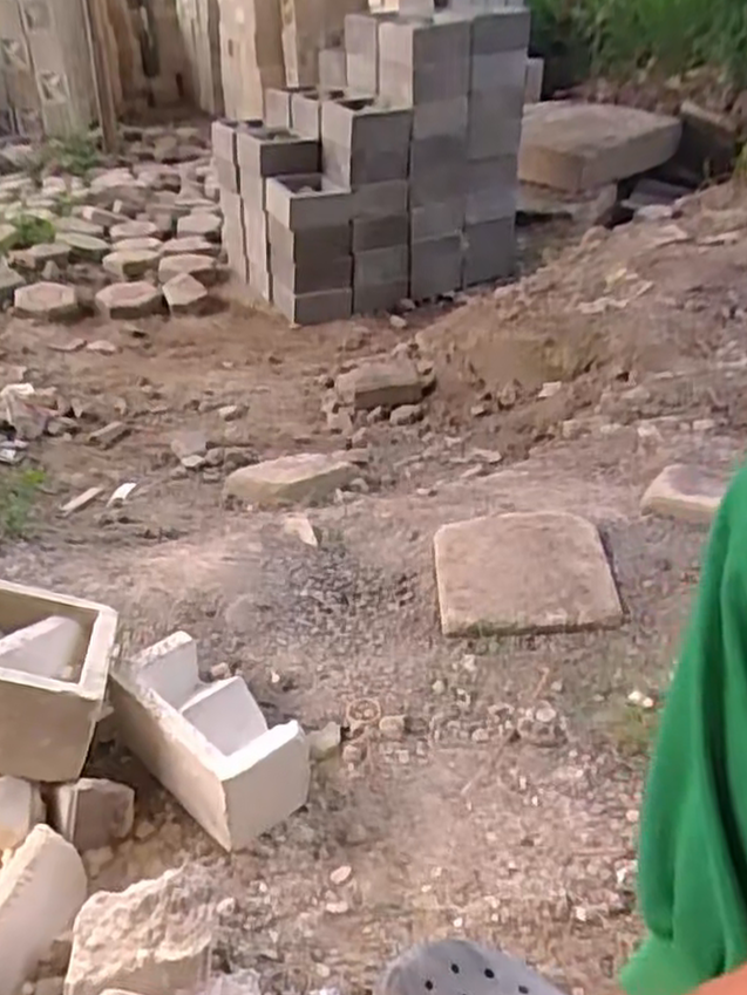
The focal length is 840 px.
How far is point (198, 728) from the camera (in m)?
0.797
